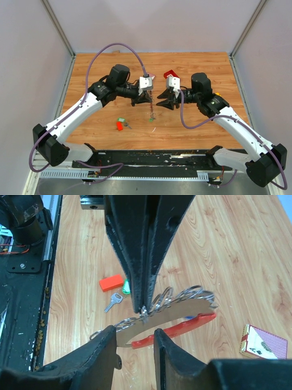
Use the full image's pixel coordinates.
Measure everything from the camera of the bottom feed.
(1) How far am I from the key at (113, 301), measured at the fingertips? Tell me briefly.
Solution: It measures 30.1 cm.
